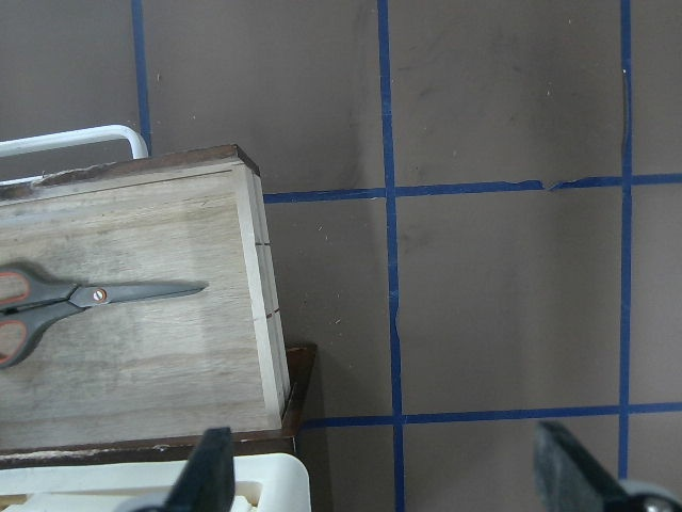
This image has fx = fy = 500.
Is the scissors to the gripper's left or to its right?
Left
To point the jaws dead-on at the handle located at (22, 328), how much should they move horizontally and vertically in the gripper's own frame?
0.264 m left; 0.020 m down
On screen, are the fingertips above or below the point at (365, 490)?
Above
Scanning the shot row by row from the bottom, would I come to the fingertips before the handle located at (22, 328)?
Yes
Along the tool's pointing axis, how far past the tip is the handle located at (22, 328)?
Around 0.221 m
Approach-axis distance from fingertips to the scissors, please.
Around 0.218 m
